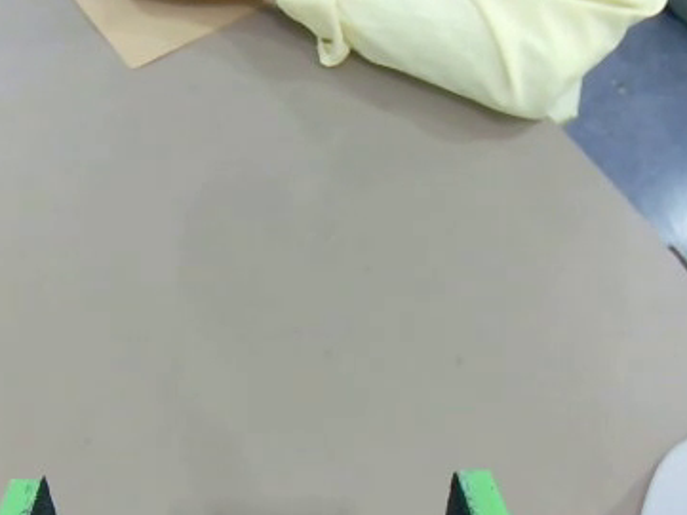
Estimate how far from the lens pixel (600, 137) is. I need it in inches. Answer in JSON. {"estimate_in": 68}
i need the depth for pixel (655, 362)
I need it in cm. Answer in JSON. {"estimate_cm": 48}
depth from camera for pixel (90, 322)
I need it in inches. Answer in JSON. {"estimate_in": 17}
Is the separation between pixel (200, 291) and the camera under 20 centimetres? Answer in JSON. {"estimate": false}
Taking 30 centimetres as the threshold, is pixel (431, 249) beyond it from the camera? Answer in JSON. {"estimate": true}
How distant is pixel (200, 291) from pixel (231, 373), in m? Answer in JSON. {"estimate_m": 0.06}
